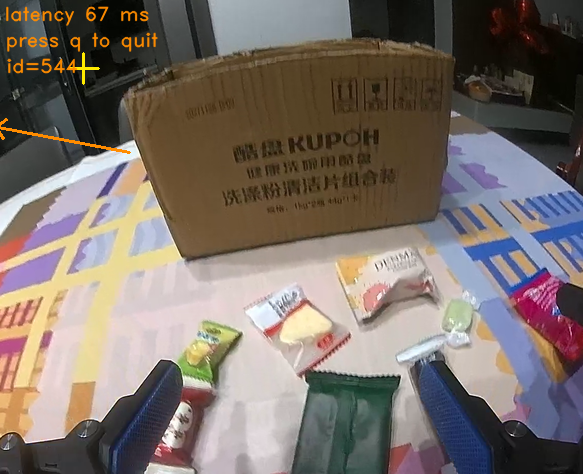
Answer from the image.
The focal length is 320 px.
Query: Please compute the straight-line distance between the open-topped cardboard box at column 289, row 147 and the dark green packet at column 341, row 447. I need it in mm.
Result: 191
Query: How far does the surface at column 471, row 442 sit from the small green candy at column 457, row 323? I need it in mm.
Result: 132
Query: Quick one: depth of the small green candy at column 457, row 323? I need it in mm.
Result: 180
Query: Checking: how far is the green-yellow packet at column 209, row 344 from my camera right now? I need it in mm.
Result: 189
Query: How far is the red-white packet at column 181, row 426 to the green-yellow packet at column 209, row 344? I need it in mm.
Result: 58
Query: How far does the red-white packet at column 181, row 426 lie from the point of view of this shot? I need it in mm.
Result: 143
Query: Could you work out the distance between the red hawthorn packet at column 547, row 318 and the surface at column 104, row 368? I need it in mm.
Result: 321
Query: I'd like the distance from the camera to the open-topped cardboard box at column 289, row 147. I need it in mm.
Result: 219
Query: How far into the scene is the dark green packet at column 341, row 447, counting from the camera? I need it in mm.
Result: 133
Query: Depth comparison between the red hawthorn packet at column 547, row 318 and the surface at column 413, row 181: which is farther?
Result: surface at column 413, row 181
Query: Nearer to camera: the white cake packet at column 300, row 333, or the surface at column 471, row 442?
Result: surface at column 471, row 442
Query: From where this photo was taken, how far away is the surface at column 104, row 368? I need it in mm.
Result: 195
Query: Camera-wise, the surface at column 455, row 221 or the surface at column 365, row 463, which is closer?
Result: surface at column 365, row 463
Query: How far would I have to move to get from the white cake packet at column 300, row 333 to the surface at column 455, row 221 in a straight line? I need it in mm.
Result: 190
